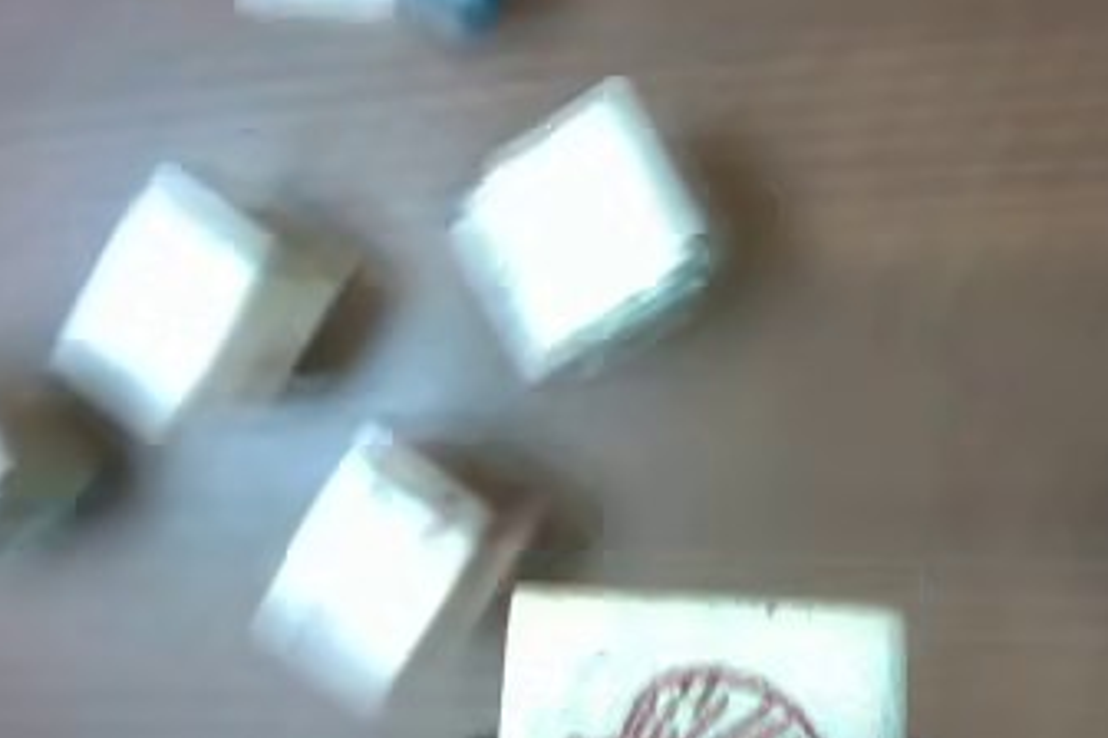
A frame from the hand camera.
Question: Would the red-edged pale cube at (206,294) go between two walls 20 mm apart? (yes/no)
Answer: no

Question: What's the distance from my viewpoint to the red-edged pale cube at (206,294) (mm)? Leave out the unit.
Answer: 192

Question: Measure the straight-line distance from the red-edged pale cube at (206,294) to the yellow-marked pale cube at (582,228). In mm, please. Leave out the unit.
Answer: 72

